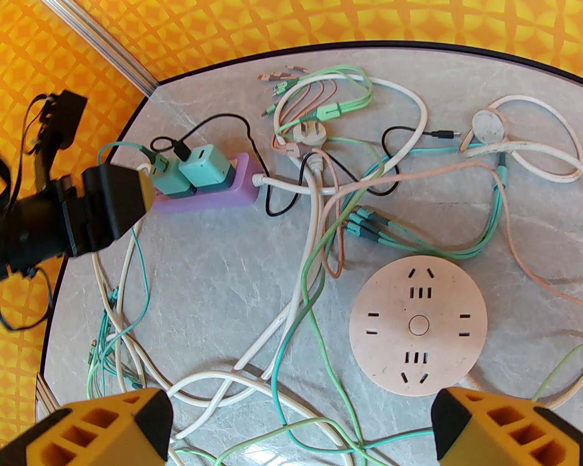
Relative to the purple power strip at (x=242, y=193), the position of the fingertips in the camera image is lower.
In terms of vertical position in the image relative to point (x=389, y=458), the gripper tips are further up.
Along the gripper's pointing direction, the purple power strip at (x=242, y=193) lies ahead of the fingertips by 23.9 cm.
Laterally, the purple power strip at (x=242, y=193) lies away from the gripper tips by 5.5 cm to the left.
